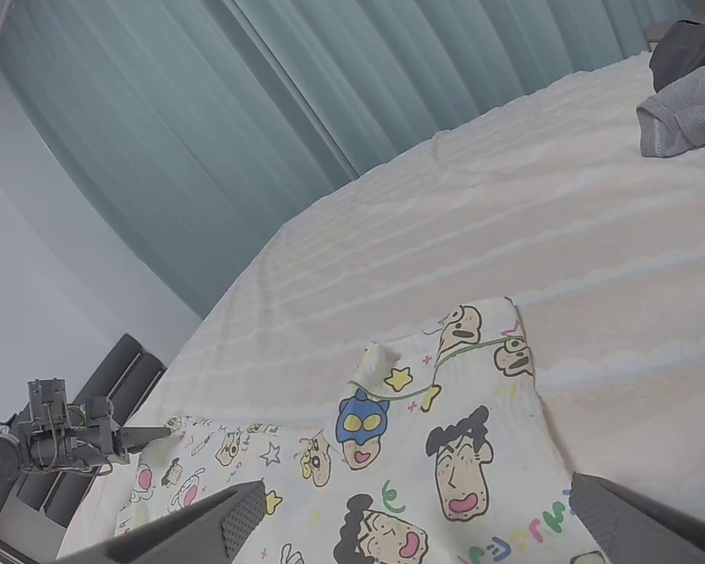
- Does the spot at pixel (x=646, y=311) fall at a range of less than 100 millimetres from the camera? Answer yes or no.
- no
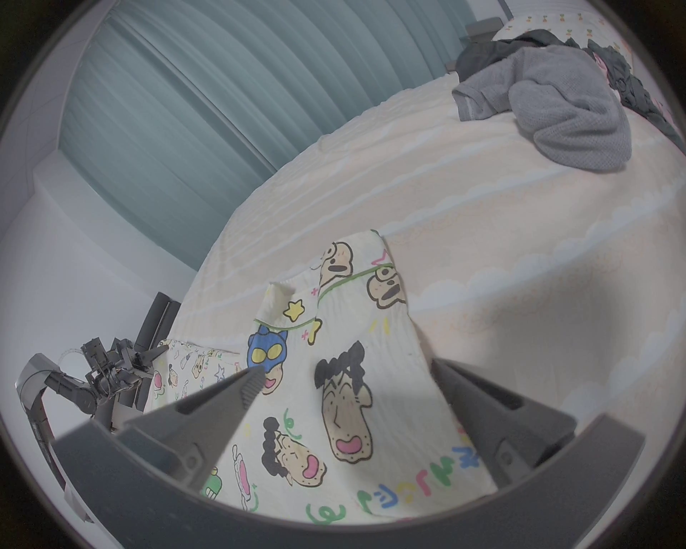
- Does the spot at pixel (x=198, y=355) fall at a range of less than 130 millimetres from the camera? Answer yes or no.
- no
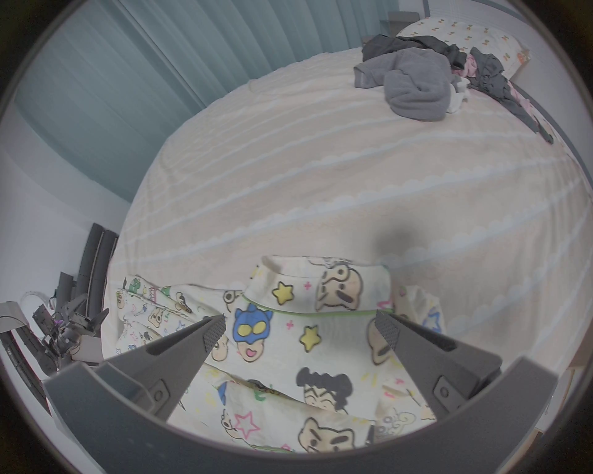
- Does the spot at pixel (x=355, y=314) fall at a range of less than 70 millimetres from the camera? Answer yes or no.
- no
